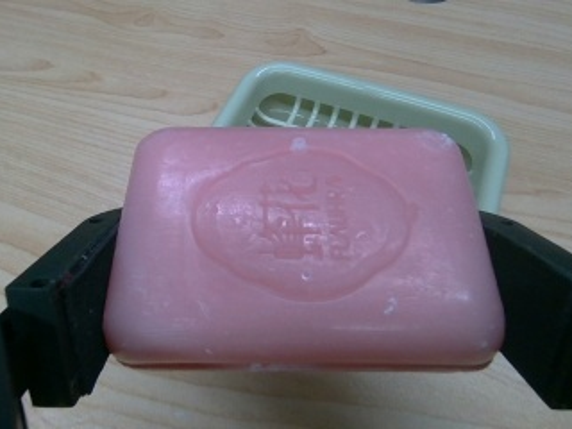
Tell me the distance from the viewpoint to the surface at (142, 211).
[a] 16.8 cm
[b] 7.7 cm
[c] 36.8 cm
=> b
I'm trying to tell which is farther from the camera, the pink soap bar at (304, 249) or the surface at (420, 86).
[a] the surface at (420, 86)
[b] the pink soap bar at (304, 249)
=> a
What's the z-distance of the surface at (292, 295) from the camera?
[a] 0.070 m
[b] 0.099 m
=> a
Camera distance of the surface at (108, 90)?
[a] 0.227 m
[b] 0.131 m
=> a
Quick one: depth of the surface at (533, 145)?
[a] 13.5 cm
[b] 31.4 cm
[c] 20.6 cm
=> c
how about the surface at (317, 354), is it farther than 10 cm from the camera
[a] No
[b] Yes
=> a
